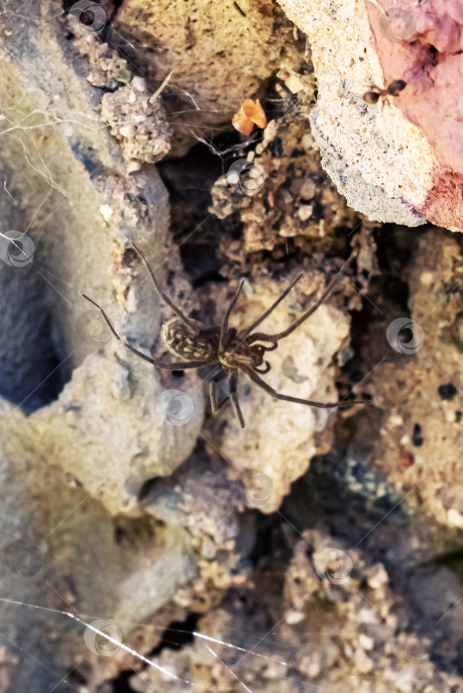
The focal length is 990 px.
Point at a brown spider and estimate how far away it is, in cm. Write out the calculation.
Position in the image: (229, 345)
Opposite edges: (82, 295), (368, 400)
Size in pixels = √((368 - 82)² + (400 - 295)²) = 305 px
Actual size ≈ 4.4 cm
Depth = focal length × actual size / size in pixels = 990 × 4.4 / 305 = 14.3 cm
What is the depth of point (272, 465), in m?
0.150
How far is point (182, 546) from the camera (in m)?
0.153
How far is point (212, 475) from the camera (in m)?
0.153
